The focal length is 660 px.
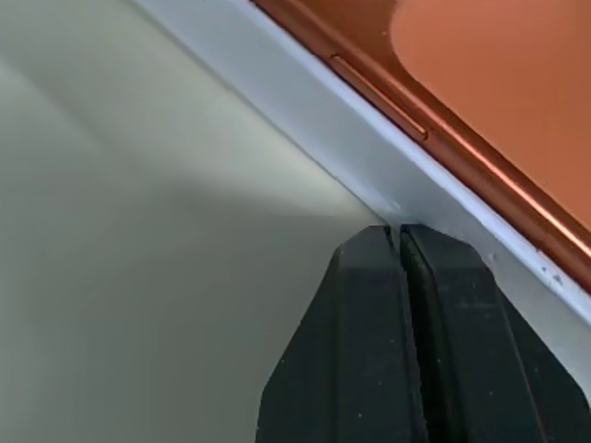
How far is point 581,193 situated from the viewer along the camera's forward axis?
0.274 feet

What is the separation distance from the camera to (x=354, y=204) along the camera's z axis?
0.107m

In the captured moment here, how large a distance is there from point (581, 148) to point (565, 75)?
0.011 metres

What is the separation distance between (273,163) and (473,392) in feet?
0.183

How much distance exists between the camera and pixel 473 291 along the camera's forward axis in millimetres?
71

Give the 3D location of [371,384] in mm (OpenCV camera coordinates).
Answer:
(7, 15, 61)

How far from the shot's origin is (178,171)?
10.2 centimetres

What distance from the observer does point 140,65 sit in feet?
0.343

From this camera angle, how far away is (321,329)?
0.069 metres

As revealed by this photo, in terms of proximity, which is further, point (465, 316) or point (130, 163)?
point (130, 163)

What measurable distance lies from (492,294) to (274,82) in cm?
4.3

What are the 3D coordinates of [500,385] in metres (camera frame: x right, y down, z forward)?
(0.019, 0.015, 0.060)

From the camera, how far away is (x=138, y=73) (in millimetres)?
104

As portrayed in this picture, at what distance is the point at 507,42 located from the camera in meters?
0.088

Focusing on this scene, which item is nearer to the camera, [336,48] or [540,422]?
[540,422]

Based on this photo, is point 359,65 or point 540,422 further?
point 359,65

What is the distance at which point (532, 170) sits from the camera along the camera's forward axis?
8.3 cm

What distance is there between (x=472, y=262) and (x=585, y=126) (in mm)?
28

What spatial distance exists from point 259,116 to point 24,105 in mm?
36

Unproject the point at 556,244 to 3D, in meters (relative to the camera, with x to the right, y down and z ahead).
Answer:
(0.034, 0.003, 0.083)
